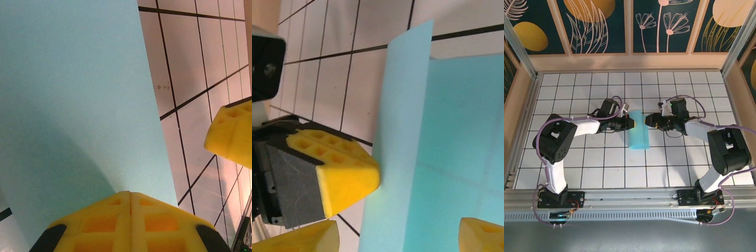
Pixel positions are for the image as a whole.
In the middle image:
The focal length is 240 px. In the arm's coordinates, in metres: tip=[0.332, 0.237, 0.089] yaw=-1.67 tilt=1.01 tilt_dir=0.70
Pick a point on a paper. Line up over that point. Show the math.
Paper: at (469, 136)
Where the gripper would land: (492, 212)
Offset right in the image ≈ -0.010 m
Offset up in the image ≈ 0.048 m
Image right, in the arm's axes = (cos(yaw), sin(yaw)) = (cos(-1.67), sin(-1.67)) = (-0.099, -0.995)
Image up, in the arm's axes = (-sin(yaw), cos(yaw)) = (0.995, -0.099)
Move = offset right × image right + offset up × image up = -0.010 × (-0.099, -0.995) + 0.048 × (0.995, -0.099) = (0.049, 0.005) m
Target = tip + move = (0.332, 0.237) + (0.049, 0.005) = (0.381, 0.242) m
Length of the move = √(0.049² + 0.005²) = 0.049 m
Lined up before the move (within 0.02 m)? 0.049 ≥ 0.02, so no
